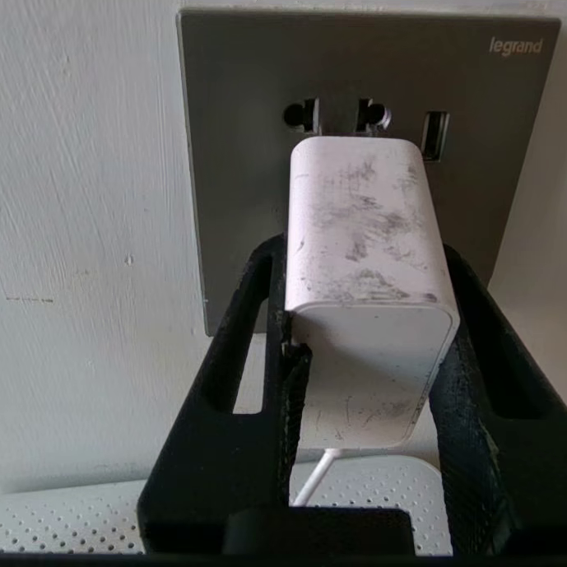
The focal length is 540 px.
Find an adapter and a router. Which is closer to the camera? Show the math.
Adapter: pixel (362, 246), depth ≈ 9.9 cm
Router: pixel (30, 521), depth ≈ 18.8 cm
Comparison: 9.9 < 18.8
Closer to the camera: adapter
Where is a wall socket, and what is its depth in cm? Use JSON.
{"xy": [243, 140], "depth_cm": 13.1}
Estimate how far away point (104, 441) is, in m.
0.20
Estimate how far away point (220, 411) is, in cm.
8.1
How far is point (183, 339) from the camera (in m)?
0.18
